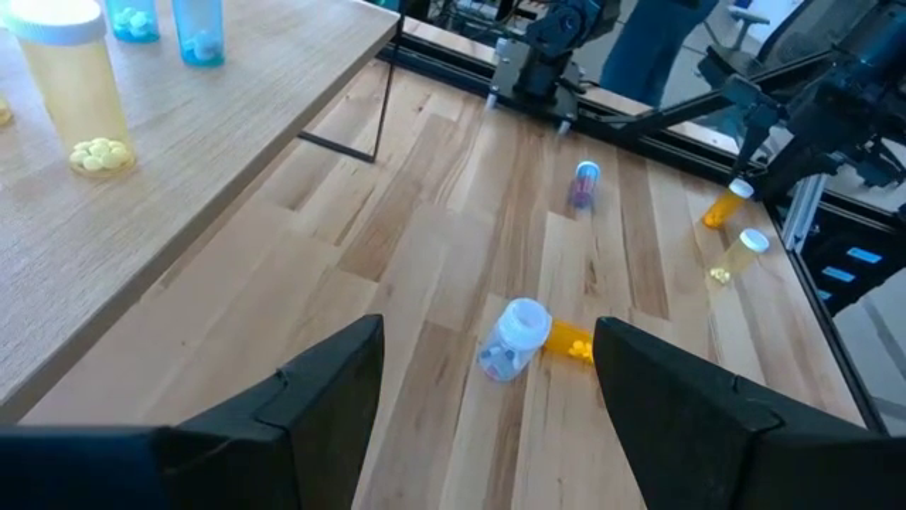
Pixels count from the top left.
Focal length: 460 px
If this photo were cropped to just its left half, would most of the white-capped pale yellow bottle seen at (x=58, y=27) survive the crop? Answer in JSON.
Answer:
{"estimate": "yes"}
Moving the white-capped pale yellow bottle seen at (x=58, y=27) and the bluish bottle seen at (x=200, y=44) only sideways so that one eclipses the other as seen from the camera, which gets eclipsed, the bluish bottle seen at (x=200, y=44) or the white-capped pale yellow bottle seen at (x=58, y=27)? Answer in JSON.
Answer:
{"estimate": "the bluish bottle"}
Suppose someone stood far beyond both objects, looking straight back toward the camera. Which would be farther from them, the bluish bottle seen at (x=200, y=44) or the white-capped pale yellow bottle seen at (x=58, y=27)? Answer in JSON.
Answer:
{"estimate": "the white-capped pale yellow bottle"}
